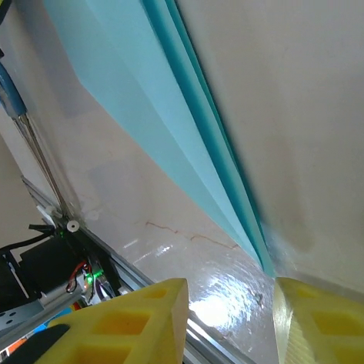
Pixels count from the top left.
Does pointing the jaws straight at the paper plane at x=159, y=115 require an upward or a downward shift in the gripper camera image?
Up.
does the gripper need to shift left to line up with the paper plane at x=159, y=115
Yes.
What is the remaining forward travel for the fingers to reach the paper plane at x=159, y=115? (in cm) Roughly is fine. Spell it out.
Four centimetres.
